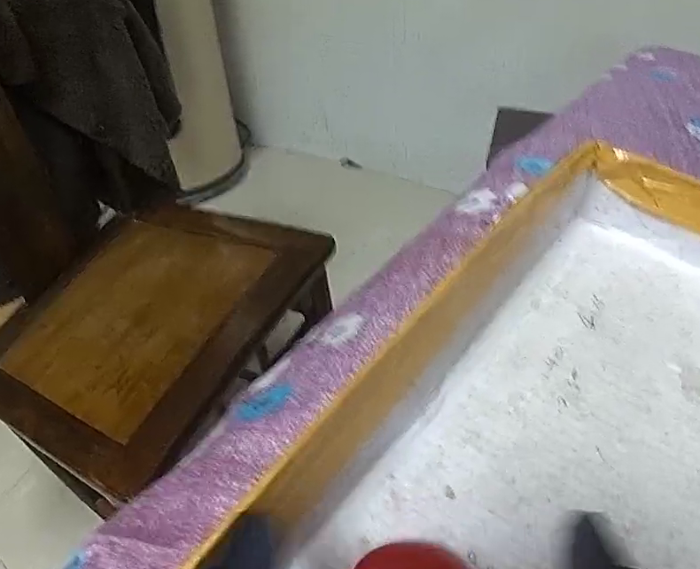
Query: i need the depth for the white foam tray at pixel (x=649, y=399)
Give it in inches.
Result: 6.6 in
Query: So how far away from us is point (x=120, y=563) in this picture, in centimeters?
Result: 14.5 cm
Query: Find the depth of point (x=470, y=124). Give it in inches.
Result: 56.1 in
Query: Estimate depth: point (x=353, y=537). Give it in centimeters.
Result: 14.1 cm
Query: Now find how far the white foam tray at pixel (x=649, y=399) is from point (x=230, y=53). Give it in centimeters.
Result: 190.7 cm
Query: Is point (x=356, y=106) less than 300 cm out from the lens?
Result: yep
